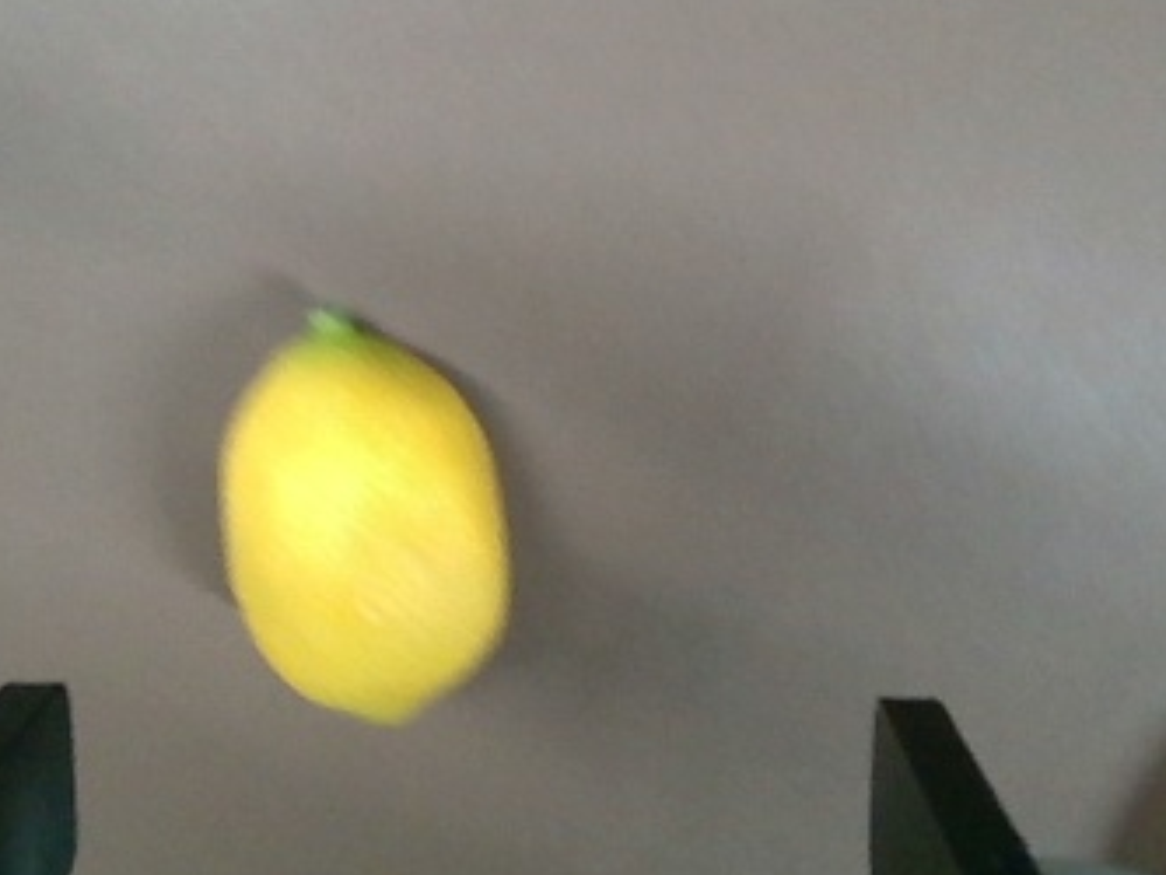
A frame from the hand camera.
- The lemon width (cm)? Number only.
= 5.9
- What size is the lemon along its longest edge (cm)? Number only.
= 9.0
